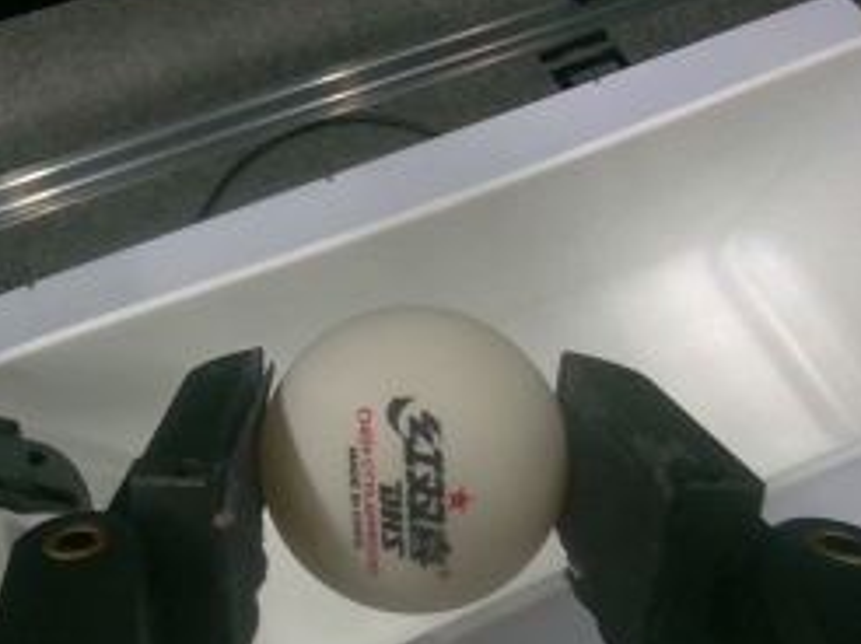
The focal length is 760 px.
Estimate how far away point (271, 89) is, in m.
1.193
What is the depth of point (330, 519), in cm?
8.6
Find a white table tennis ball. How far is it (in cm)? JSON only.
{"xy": [414, 446], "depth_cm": 8.4}
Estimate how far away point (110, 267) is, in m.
0.306
